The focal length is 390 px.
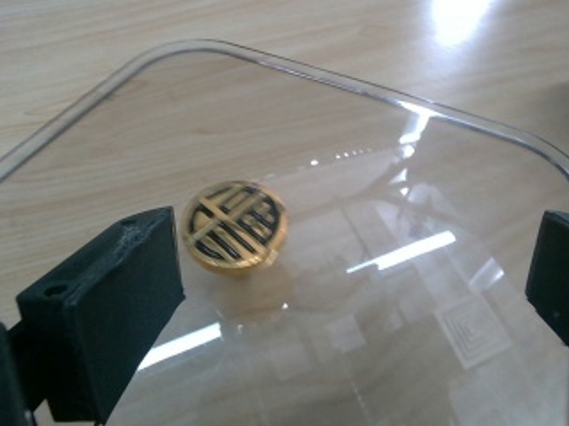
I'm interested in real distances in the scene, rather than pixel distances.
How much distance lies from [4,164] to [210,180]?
0.10 m

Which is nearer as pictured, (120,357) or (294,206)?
(120,357)

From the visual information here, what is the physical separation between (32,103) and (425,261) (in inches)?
8.42

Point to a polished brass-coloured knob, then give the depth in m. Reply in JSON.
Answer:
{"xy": [235, 224], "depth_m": 0.123}

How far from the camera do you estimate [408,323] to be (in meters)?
0.14

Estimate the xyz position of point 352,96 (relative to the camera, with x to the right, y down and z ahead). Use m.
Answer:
(0.038, -0.064, 0.210)

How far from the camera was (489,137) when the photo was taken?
18.9 centimetres

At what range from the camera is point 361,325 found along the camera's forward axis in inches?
5.35

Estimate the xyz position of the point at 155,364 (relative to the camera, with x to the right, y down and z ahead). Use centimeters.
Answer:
(-4.3, 5.1, 13.2)

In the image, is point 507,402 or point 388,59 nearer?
point 507,402

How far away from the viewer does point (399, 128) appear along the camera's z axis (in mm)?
194

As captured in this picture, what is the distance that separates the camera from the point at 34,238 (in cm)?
16.4

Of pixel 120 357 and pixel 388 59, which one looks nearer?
pixel 120 357

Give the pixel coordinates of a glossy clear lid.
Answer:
[404,267]

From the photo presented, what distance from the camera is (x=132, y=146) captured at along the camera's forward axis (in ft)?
0.63

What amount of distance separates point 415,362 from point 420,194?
0.07 metres

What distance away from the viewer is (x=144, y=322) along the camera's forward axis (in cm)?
7.7

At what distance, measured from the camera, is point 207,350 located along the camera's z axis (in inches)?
5.29

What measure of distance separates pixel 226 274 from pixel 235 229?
0.046ft
